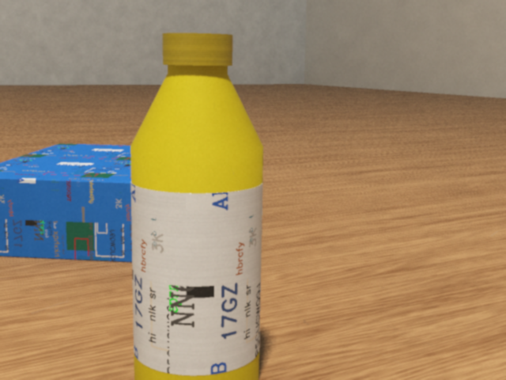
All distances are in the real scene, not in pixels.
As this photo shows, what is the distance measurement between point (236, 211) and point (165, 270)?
0.038 m

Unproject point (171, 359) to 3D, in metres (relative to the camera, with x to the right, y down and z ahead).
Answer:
(-0.034, 0.072, 0.290)

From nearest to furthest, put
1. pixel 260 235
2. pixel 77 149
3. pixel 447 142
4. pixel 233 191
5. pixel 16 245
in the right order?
pixel 233 191, pixel 260 235, pixel 16 245, pixel 77 149, pixel 447 142

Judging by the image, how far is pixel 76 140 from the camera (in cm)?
120.7

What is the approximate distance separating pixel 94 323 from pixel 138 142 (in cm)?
14.2

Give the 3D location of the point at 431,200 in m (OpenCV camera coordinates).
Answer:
(0.193, 0.012, 0.740)

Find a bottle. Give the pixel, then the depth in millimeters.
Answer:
(197, 222), 278 millimeters

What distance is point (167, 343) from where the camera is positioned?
0.951ft

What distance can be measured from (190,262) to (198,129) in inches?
2.15

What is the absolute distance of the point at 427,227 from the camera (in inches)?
24.39

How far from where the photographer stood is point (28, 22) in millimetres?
3307

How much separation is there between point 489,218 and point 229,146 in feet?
1.490

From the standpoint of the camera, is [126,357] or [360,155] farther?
[360,155]

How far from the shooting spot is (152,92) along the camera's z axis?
289.5 cm

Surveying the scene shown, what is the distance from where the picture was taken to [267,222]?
627 millimetres

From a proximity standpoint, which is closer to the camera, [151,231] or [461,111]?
[151,231]

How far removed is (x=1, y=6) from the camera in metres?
3.233

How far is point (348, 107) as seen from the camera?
2185 millimetres
